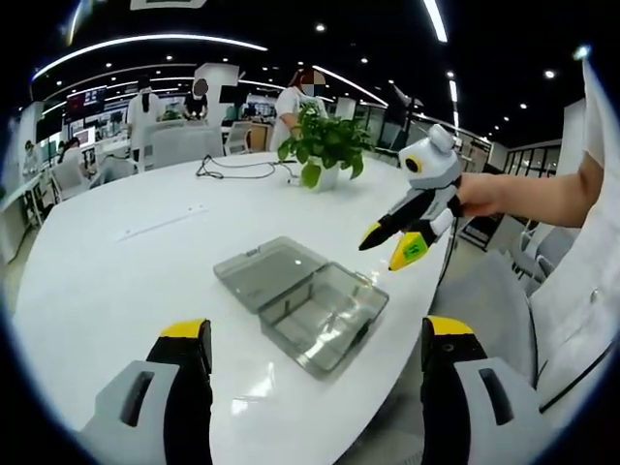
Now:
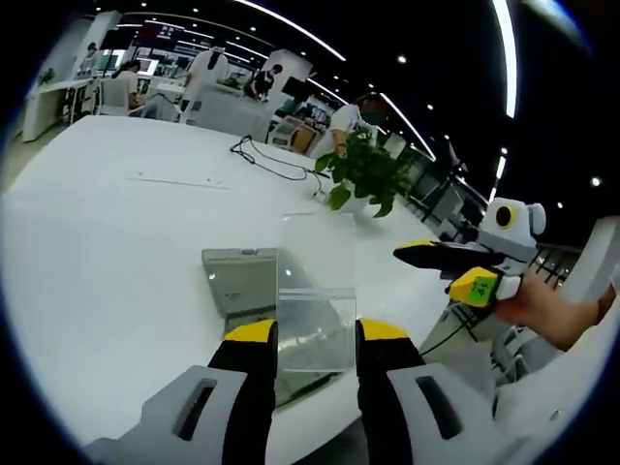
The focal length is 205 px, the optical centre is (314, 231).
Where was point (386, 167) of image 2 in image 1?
[341, 131]
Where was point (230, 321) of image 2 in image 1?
[262, 314]
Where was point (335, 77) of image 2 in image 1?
[264, 69]
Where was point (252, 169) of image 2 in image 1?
[223, 183]
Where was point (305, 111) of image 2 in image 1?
[249, 111]
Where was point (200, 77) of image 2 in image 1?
[140, 124]
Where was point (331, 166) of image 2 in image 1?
[293, 150]
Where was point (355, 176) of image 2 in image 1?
[318, 151]
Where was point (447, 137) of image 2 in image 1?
[391, 81]
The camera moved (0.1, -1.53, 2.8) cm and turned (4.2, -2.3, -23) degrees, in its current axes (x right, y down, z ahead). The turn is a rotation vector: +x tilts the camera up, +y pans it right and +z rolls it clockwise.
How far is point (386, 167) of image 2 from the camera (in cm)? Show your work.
In image 1: (341, 131)
Lens distortion: too large to triangulate
Estimated depth ~ 62.5 cm
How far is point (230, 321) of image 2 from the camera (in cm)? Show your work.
In image 1: (262, 314)
Lens distortion: too large to triangulate
Estimated depth ~ 20.3 cm
